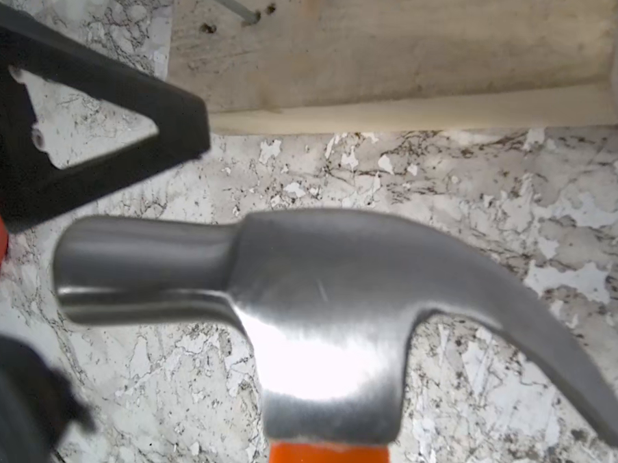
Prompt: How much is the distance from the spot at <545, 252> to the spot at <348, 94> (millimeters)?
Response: approximately 90 mm

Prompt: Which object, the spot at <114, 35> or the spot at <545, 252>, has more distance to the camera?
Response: the spot at <114, 35>

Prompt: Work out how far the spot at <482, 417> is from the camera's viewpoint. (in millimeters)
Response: approximately 172 mm

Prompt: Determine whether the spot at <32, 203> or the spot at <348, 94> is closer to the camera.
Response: the spot at <32, 203>

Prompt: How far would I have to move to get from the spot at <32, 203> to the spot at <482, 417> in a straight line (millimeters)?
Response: approximately 169 mm

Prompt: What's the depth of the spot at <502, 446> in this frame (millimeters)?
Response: approximately 166 mm

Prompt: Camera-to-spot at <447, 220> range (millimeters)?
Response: approximately 188 mm

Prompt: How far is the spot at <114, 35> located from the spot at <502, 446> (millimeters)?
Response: approximately 361 mm

